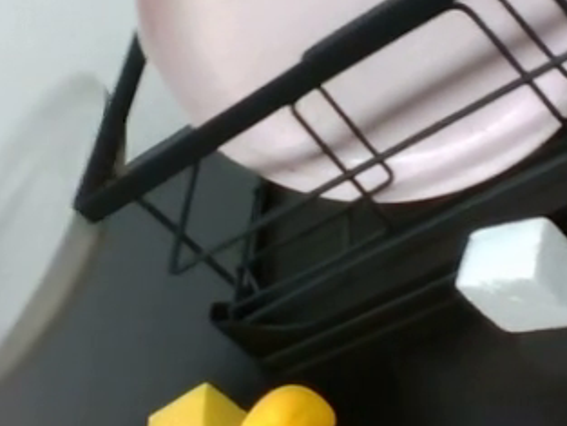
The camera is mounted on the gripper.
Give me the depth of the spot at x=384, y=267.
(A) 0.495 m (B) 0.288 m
(A)
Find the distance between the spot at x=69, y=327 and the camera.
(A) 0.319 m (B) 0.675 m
(B)
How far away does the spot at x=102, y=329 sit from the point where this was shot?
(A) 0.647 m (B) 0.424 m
(A)
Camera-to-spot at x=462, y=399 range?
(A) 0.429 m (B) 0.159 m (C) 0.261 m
(A)
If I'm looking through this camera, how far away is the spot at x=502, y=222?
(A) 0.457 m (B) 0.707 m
(A)
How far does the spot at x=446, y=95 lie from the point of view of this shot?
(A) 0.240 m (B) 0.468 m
(B)
